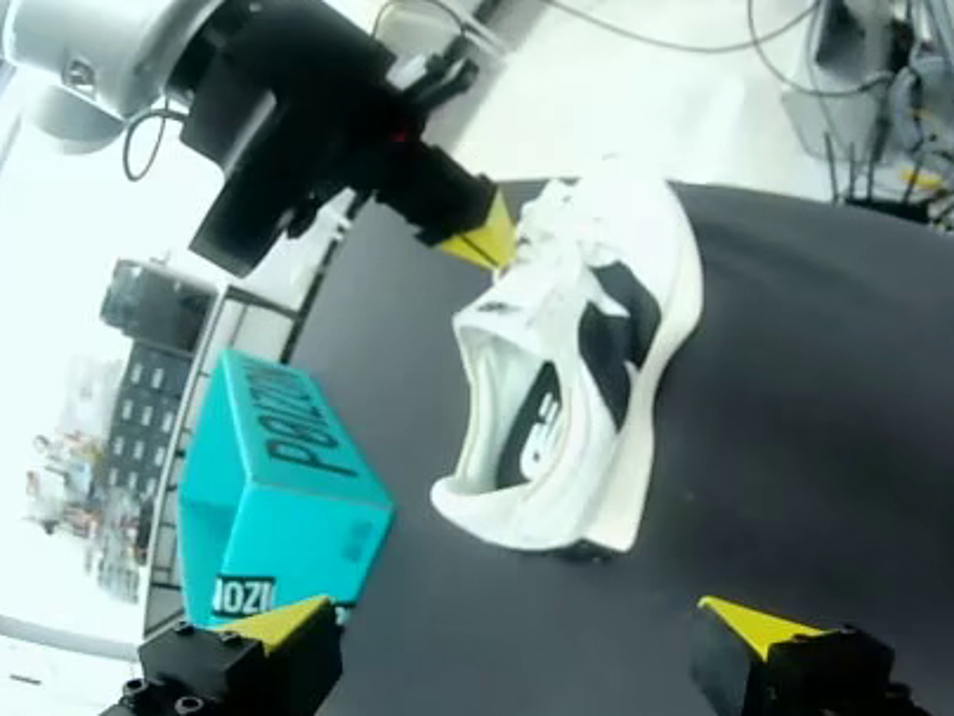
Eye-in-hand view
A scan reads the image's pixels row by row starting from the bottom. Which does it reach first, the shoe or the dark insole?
the dark insole
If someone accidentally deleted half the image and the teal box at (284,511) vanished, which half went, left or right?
left
